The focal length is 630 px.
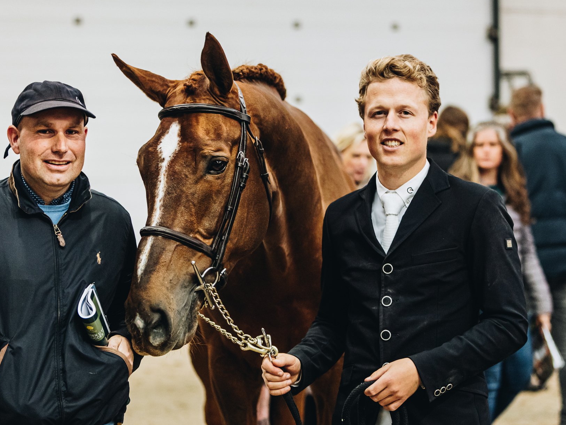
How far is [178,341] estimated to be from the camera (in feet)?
5.51

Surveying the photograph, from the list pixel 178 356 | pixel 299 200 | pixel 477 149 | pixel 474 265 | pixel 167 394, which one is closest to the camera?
pixel 474 265

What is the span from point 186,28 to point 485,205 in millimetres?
6281

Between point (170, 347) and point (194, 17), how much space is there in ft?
20.5

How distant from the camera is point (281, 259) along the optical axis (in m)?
2.27

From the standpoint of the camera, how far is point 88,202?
6.15ft

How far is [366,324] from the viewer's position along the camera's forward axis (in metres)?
1.63

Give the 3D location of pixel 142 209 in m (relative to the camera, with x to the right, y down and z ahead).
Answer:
(-1.60, -0.03, 7.16)

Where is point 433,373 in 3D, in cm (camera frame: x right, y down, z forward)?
(35, 37, 147)

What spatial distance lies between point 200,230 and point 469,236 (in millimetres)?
730

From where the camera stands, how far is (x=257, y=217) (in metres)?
1.98

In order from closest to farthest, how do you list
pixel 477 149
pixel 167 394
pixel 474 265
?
pixel 474 265 → pixel 477 149 → pixel 167 394

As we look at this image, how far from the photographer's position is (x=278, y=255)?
2262 millimetres

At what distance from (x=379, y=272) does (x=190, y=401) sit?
4122mm

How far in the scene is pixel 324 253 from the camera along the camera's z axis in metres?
1.84

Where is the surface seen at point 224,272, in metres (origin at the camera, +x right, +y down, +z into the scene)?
(-0.17, 0.18, 1.85)

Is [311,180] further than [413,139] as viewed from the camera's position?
Yes

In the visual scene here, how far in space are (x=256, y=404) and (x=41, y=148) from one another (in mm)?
1479

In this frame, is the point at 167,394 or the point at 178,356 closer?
the point at 167,394

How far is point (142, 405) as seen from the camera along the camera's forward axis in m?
5.15

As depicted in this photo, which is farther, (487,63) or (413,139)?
(487,63)

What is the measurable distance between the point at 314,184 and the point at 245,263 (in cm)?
41

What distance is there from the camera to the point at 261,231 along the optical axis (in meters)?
2.01
